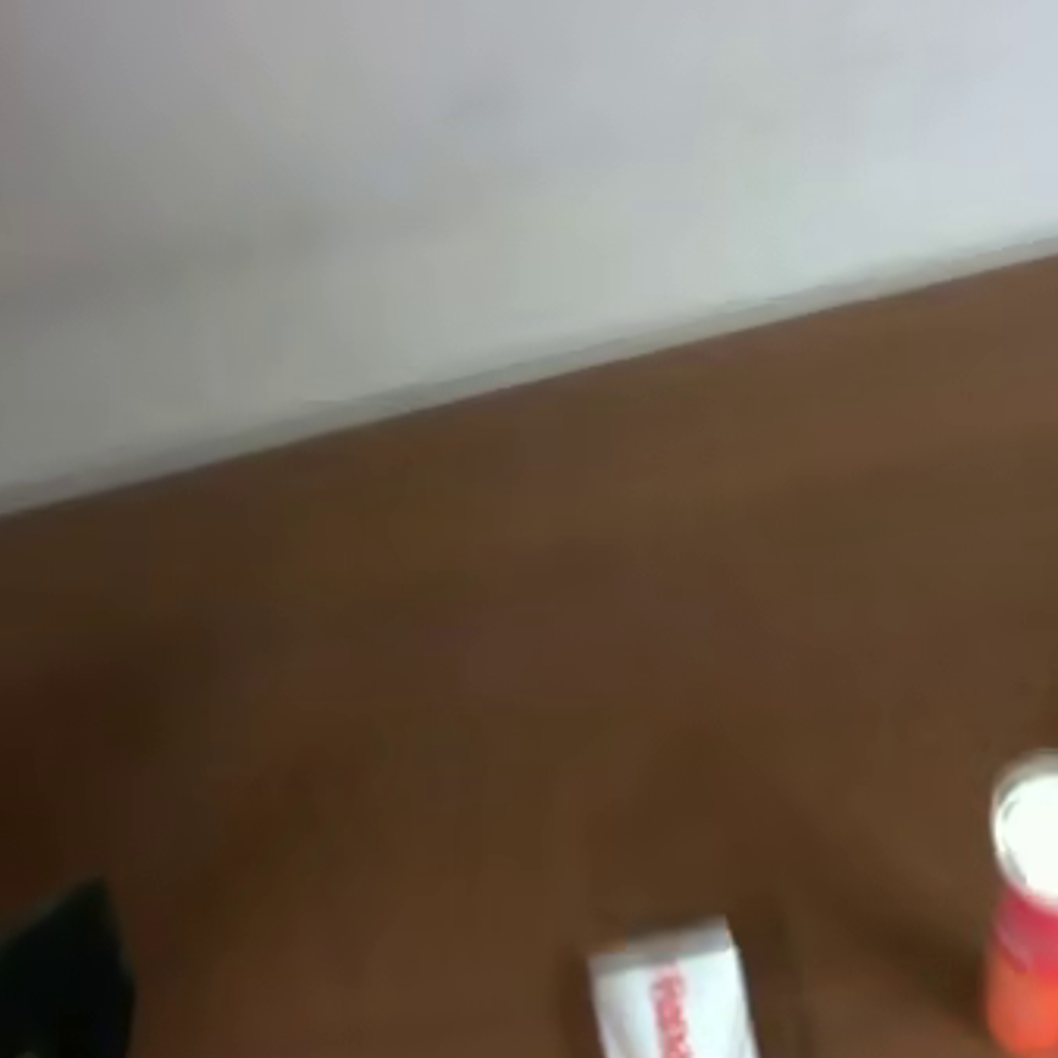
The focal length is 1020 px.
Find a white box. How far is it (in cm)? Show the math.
Pixel: (674, 1037)
Edges: (601, 1048), (752, 1021)
Size in pixels = √((752 − 601)² + (1048 − 1021)²) = 153 px
Physical size ≈ 5.0 cm
Distance = focal length × physical size ÷ size in pixels = 1020 × 5.0 ÷ 153 = 33.3 cm
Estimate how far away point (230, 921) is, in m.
0.422
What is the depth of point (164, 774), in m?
0.481
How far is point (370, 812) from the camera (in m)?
0.443
